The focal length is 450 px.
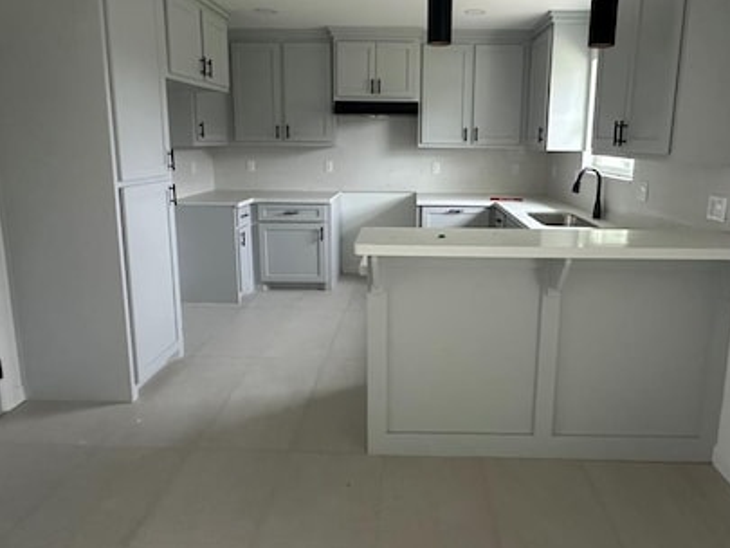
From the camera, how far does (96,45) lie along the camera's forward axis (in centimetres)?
216

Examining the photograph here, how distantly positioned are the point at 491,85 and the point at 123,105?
3040 mm

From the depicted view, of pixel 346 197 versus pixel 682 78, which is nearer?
pixel 682 78

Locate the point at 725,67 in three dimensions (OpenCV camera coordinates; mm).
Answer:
(1441, -824, 1576)

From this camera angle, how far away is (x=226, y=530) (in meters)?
1.87

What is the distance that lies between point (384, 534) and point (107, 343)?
1.76 m

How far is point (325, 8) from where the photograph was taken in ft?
10.8

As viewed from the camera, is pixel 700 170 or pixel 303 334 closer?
pixel 700 170

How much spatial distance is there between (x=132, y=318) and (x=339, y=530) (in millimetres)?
1575

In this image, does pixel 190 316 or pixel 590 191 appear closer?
pixel 590 191

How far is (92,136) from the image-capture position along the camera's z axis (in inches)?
89.9

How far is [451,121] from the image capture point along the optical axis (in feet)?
13.4

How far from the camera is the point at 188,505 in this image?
6.58ft

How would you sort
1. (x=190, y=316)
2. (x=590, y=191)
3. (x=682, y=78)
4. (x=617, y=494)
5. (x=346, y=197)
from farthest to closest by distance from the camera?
1. (x=346, y=197)
2. (x=190, y=316)
3. (x=590, y=191)
4. (x=617, y=494)
5. (x=682, y=78)

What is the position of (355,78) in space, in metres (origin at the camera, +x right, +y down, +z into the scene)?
(-0.07, -1.86, 4.03)

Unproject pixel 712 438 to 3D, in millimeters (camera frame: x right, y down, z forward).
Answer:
(1580, 728, 2023)

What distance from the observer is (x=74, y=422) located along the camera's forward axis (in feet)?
8.39

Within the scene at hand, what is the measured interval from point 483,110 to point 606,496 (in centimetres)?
323

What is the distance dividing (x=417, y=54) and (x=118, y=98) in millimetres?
2639

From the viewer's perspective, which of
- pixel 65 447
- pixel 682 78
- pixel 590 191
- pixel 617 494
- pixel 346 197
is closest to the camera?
pixel 682 78

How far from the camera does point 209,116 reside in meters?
4.05

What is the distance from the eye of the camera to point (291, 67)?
4.16m

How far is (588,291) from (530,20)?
2.70 meters
